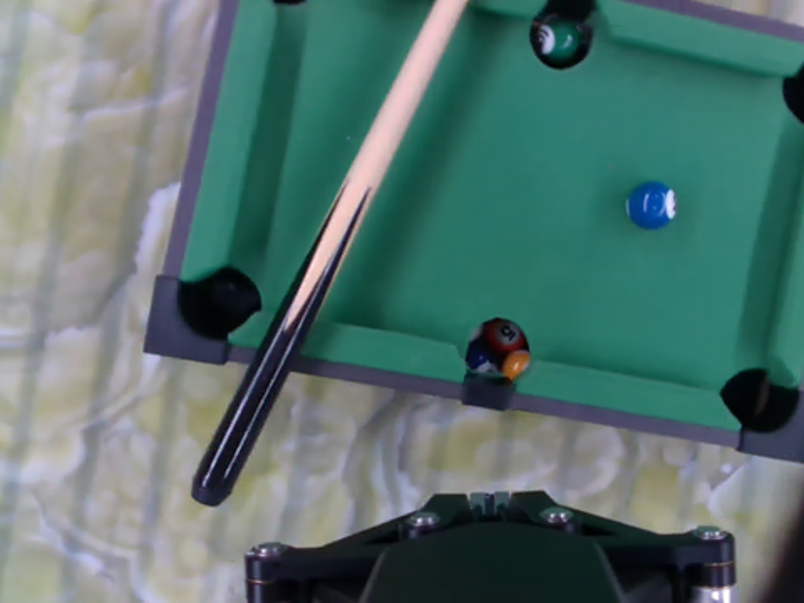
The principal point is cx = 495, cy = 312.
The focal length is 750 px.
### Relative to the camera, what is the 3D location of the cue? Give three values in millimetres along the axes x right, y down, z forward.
[-109, 26, 368]

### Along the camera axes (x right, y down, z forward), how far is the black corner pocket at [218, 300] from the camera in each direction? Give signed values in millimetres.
[-143, -6, 392]

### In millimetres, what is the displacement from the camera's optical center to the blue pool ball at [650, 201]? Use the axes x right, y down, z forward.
[81, -57, 394]

